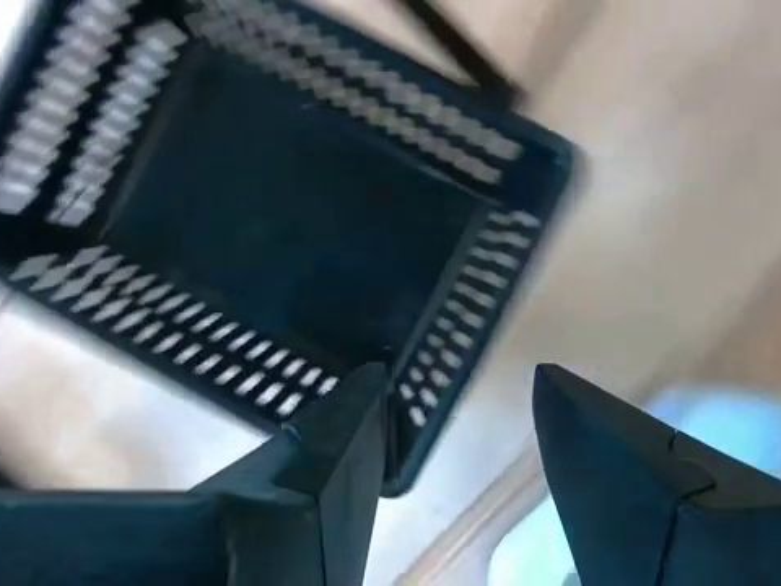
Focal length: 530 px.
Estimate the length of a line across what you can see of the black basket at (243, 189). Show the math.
Real span ≈ 15.5 cm
Edge pixels: (6, 69), (495, 324)
Span in pixels = √((495 - 6)² + (324 - 69)²) = 551 px
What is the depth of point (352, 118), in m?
0.194
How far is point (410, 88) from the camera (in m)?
0.152
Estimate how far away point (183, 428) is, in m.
0.205
